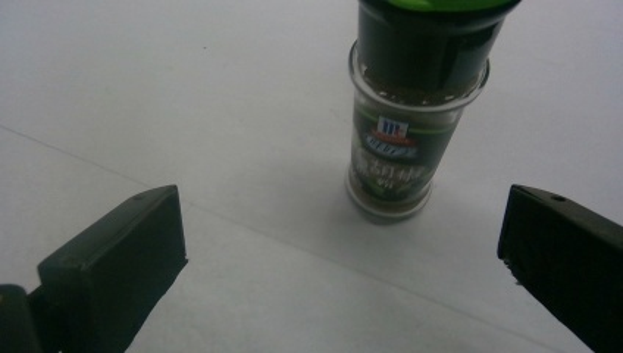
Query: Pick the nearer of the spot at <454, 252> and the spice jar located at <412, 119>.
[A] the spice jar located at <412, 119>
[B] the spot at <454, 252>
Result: A
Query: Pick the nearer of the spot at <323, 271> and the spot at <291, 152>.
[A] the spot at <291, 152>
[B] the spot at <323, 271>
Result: B
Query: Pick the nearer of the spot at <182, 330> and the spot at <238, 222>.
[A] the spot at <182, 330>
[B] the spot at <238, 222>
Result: A
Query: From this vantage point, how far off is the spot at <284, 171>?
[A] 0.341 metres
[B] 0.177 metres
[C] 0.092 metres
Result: B
